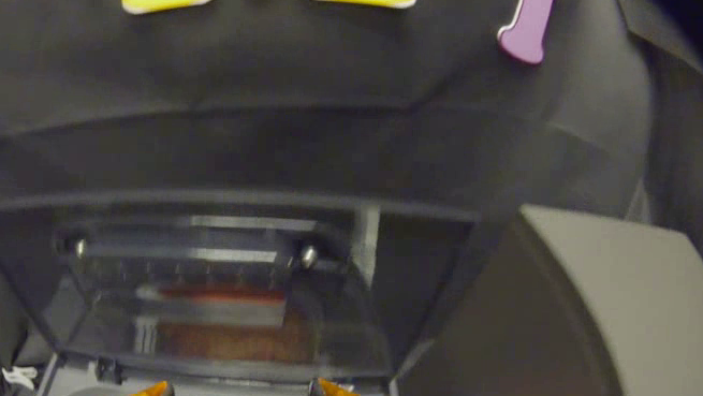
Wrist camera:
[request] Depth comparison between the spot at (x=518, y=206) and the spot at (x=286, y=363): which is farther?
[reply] spot at (x=518, y=206)
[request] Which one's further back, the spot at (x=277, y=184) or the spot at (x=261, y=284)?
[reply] spot at (x=277, y=184)
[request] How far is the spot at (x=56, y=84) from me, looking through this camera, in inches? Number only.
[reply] 12.7
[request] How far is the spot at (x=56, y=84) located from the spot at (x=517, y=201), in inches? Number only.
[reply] 32.8
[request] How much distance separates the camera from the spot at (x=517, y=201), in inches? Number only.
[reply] 26.1
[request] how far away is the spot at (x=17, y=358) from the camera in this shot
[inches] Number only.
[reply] 22.5
